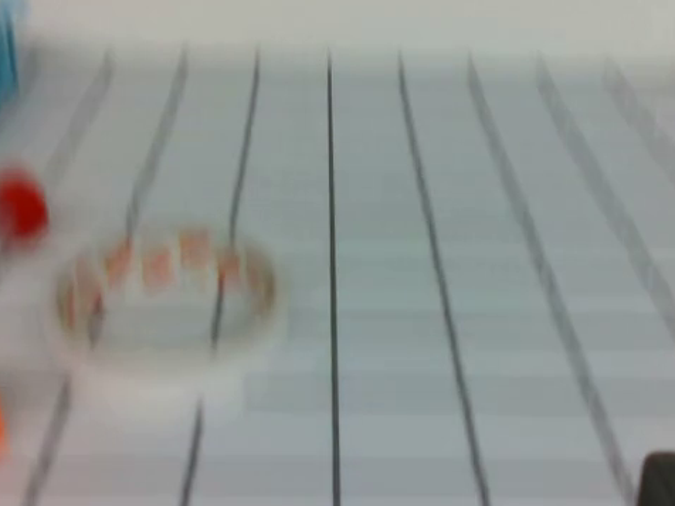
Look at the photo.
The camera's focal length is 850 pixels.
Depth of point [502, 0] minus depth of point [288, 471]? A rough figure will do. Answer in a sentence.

Point [502, 0] sits deeper in the scene than point [288, 471], by 12 inches.

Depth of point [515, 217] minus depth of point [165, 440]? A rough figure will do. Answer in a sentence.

Point [515, 217] sits deeper in the scene than point [165, 440], by 6 inches.

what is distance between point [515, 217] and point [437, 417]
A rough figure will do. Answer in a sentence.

The real-world distance between point [515, 217] and point [437, 417] is approximately 6 inches.

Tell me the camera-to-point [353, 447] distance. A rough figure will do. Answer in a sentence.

In camera coordinates, point [353, 447] has a depth of 12 inches.

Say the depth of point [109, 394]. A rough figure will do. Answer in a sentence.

In this image, the depth of point [109, 394] is roughly 12 inches.

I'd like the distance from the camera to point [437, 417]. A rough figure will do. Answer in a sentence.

The range from the camera to point [437, 417] is 12 inches.

